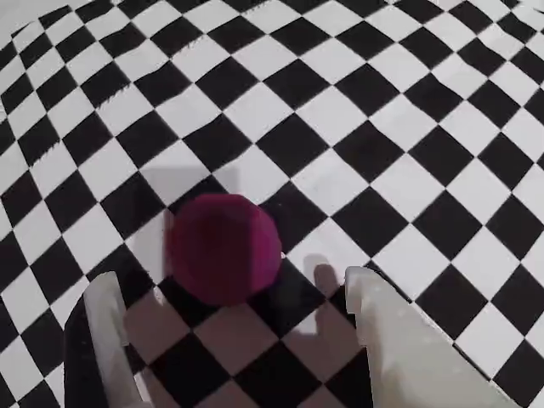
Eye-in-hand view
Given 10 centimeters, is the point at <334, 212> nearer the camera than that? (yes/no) No.
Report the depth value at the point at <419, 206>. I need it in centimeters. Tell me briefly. In this image, the depth of the point at <419, 206> is roughly 16.2 centimeters.
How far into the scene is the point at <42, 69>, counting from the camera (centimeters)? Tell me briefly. Relative to the camera, the point at <42, 69> sits at a depth of 19.2 centimeters.
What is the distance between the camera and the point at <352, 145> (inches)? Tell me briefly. The point at <352, 145> lies at roughly 6.8 inches from the camera.
